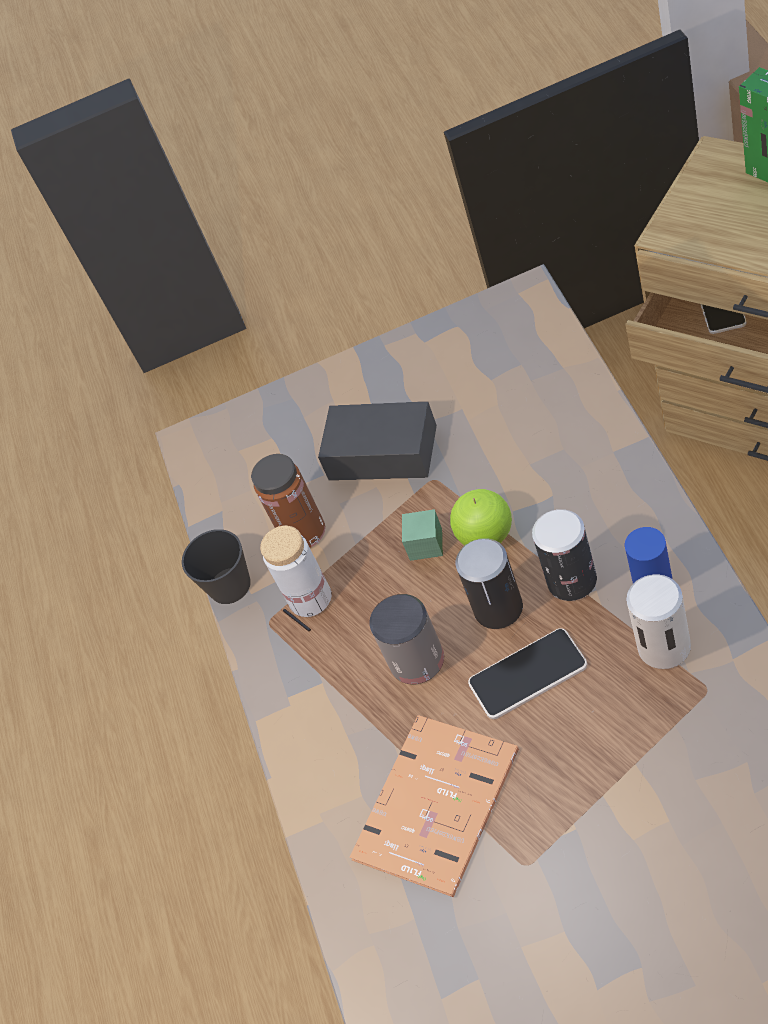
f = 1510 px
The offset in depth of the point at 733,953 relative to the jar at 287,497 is -0.38 meters.
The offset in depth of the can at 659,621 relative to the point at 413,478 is -0.37 meters.
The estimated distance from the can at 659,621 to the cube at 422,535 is 0.38 meters.
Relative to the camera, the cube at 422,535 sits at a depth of 2.04 meters.
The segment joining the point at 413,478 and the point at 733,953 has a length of 0.81 meters.
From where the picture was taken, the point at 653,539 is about 1.89 meters away.
